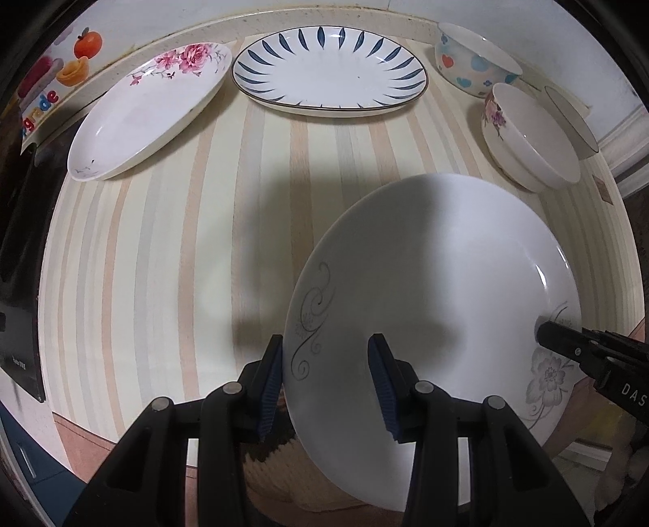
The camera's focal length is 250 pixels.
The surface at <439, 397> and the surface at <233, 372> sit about 14.4 cm from each other.
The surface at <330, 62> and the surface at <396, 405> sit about 34.0 cm from each other.
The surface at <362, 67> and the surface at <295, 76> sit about 8.3 cm from each other.
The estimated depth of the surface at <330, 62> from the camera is 22.1 cm.
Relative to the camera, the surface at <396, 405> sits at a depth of 6.9 cm.
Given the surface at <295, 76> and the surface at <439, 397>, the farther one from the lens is the surface at <295, 76>.
